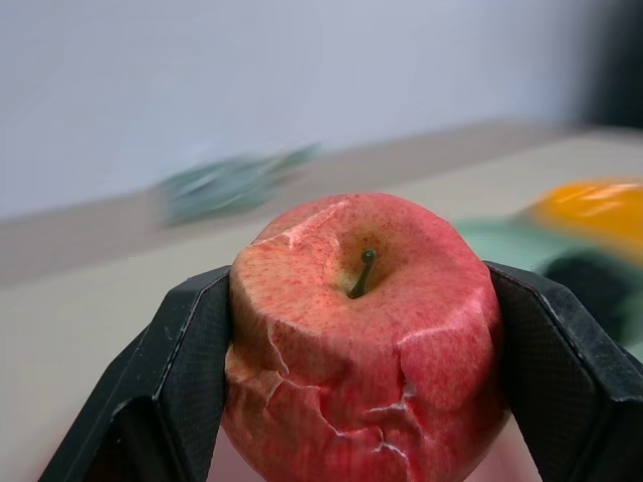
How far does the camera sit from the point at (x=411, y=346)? 6.6 cm
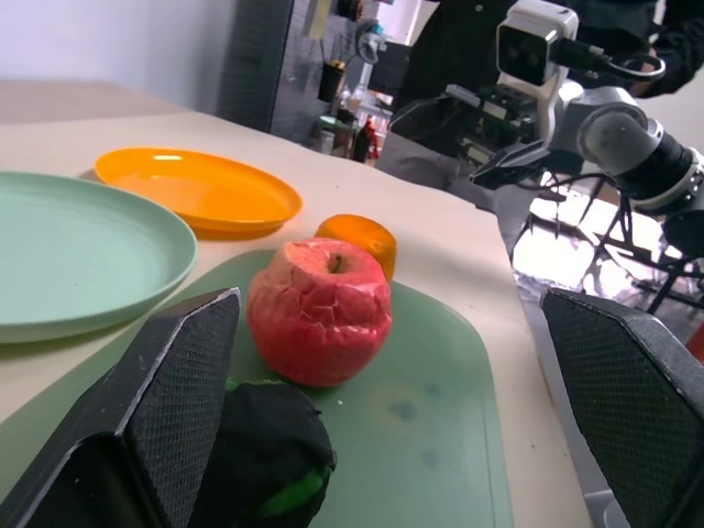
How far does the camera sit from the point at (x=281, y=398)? 14.2 cm
